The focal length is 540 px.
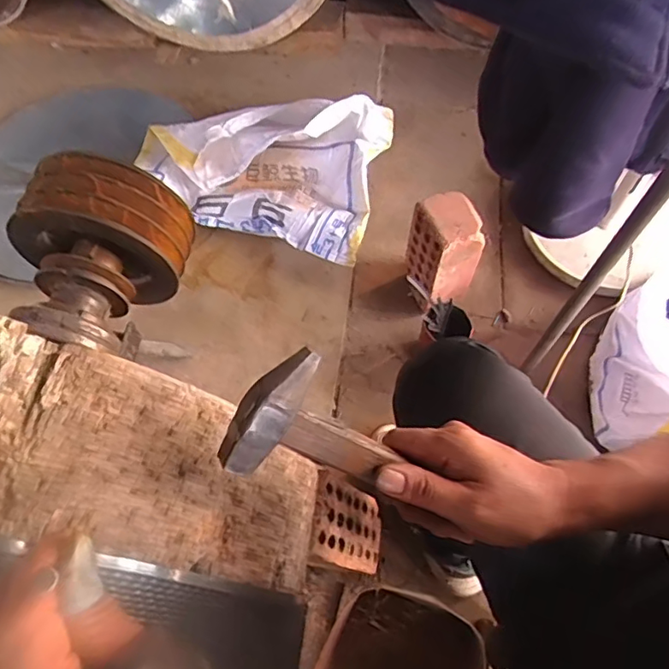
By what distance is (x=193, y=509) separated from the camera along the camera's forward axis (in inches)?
13.51

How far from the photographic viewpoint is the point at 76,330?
1.804 ft

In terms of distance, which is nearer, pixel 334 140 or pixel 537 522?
pixel 537 522

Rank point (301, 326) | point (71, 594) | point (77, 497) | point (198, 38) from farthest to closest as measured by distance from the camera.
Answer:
point (198, 38) → point (301, 326) → point (77, 497) → point (71, 594)

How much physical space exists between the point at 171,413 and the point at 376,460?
5.34 inches

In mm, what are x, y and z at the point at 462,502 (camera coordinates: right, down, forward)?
(81, 107, 343)

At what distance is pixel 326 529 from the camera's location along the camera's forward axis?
26.98 inches

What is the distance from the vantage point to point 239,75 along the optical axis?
1.26 metres

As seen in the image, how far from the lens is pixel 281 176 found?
110.5 centimetres

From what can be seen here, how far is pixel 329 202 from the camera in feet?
3.56

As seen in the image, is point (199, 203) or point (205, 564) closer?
point (205, 564)

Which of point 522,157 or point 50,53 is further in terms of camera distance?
point 50,53

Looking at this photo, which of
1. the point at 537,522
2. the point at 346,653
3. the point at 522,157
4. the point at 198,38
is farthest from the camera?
the point at 198,38

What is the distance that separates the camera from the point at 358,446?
0.34 m

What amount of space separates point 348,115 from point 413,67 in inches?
12.50

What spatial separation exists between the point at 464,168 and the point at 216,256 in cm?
56.9

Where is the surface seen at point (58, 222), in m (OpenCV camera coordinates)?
(-0.294, -0.119, 0.573)

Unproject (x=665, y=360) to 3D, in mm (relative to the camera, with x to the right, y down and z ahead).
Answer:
(489, 39, 795)

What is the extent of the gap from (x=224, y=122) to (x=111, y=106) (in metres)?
0.46

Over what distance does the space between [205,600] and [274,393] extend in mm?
141

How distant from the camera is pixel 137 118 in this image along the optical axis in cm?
137.5

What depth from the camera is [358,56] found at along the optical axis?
4.138ft

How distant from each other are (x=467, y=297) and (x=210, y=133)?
596mm
